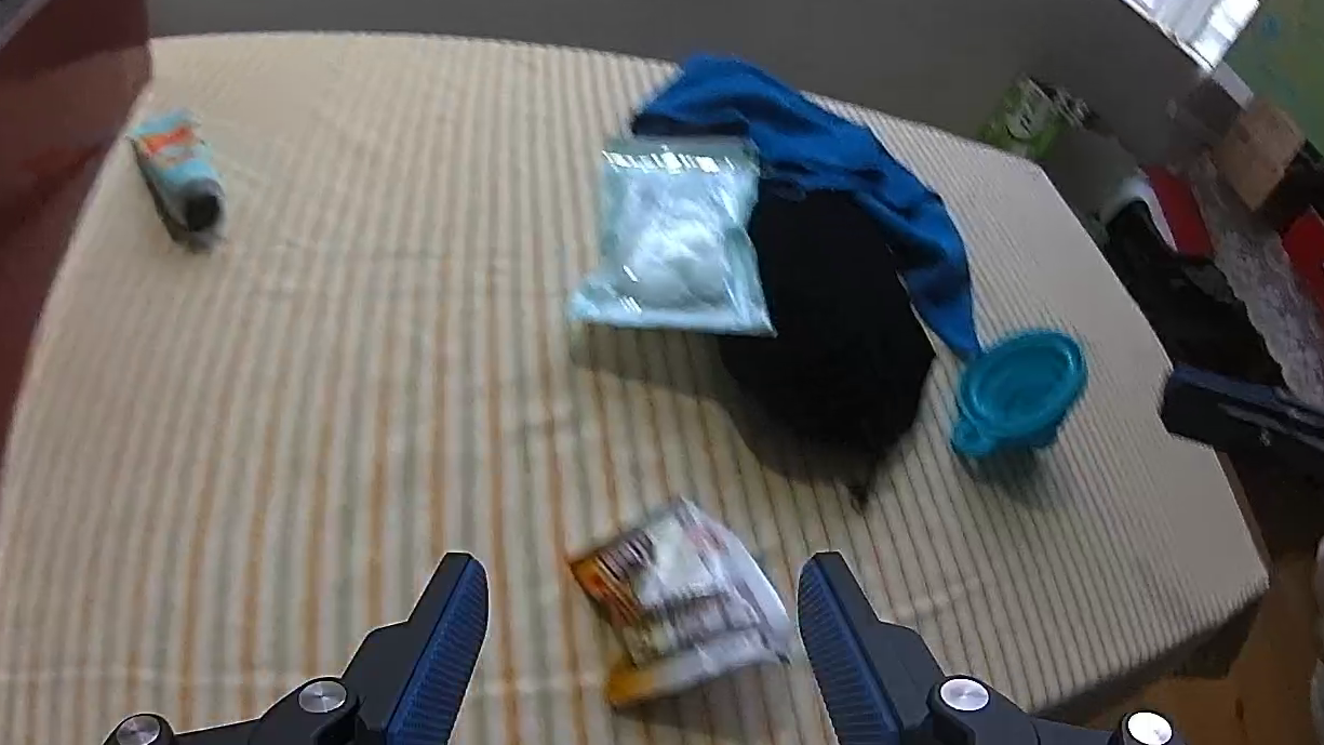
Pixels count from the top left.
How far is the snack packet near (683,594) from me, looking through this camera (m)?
~0.174 meters
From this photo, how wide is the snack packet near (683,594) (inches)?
~1.9 inches
